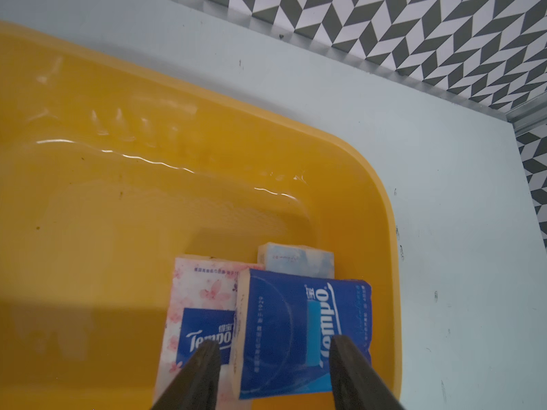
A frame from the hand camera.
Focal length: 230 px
Is the pale blue pack located at (297, 260) to the right of the fingers?
Yes.

Is the pink-white pack located at (200, 301) found to the left or right of the storage box located at (58, 219) in this wrist-cam image?
Right.

which direction does the storage box located at (58, 219) need to be dragged to reach the dark blue pack located at (282, 311), right or left?
Right.

The gripper should line up with the storage box located at (58, 219). Does that mean moving down or up in the image?
Up.

